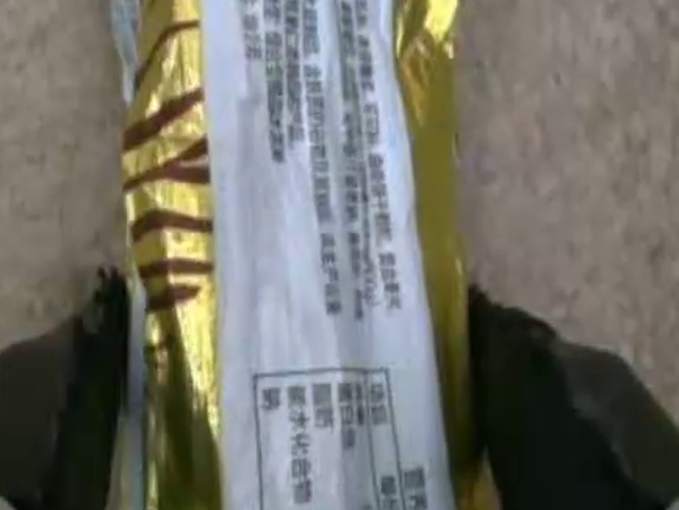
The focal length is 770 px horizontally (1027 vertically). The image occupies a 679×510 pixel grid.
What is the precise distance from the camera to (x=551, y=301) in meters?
0.12

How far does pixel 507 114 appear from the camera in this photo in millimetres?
129

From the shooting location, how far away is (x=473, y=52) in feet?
0.43

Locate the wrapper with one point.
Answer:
(310, 96)

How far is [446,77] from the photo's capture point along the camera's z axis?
128 mm

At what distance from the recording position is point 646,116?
0.13 metres

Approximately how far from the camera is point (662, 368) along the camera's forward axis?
12.4 cm

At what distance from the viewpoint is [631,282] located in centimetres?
12.5

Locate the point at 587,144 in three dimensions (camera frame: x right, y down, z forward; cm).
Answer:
(3.9, -1.3, 12.9)

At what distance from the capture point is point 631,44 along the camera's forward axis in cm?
13.2

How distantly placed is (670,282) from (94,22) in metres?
0.10

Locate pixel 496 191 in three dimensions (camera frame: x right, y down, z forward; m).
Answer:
(0.024, -0.007, 0.127)
